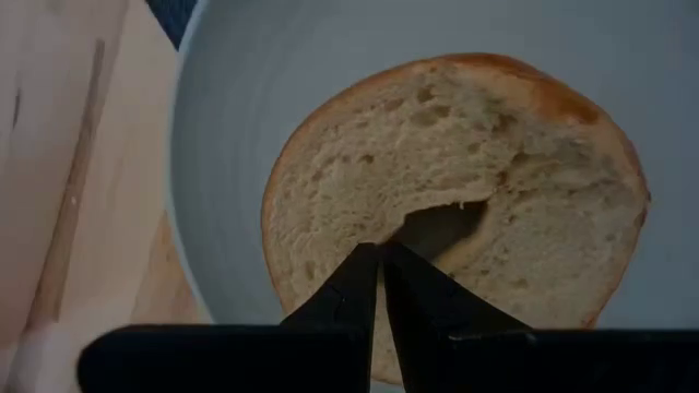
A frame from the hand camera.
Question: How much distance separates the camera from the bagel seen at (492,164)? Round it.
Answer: 9 centimetres

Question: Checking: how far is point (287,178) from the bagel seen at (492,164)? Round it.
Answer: 5 centimetres

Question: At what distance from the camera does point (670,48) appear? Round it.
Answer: 9 centimetres

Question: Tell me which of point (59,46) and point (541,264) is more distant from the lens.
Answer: Point (59,46)

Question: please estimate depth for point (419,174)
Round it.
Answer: 9 centimetres

